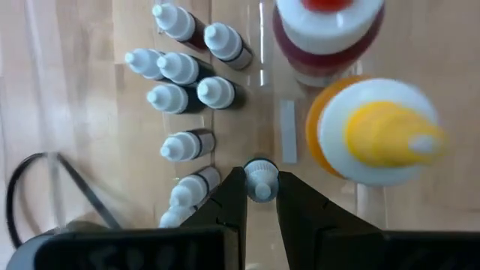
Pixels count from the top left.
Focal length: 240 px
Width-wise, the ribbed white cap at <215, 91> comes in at 2.2 cm.
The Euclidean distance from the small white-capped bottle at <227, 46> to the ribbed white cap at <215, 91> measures 2.5 cm.
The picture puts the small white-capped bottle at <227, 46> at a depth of 13.2 cm.
